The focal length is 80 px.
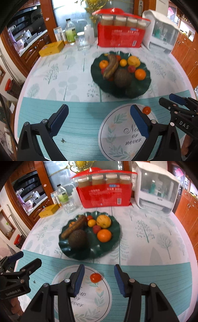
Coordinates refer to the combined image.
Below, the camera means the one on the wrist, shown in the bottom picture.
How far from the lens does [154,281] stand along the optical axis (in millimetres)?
167

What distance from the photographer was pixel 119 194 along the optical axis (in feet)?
1.014

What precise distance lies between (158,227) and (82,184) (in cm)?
41.8

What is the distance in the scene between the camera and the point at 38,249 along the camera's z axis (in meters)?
0.297

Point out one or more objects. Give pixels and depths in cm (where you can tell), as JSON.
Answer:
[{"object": "yellow fruit", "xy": [103, 221], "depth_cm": 25.8}, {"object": "dark green scalloped plate", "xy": [105, 250], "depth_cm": 22.6}, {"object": "yellow box", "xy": [48, 211], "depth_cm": 43.5}, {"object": "glass", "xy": [69, 206]}, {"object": "white round plate", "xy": [93, 303], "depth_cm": 16.5}, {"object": "dark round fruit", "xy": [77, 238], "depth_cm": 21.9}]

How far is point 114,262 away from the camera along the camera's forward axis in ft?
0.734

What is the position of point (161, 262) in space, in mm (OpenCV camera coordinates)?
(215, 55, 193)

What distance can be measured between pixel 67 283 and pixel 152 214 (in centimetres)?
47.8

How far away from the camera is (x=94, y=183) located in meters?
0.271

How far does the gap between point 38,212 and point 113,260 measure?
161.7cm

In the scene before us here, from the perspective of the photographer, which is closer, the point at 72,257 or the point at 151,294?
the point at 151,294

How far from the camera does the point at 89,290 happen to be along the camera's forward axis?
0.186 metres

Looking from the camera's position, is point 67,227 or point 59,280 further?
point 67,227

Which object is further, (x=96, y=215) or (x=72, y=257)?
(x=96, y=215)

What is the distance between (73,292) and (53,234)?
1.170 feet

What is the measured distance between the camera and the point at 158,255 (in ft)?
0.681

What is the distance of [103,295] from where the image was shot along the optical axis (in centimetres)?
17.5

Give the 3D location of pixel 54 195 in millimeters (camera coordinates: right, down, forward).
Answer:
(-393, -444, 462)
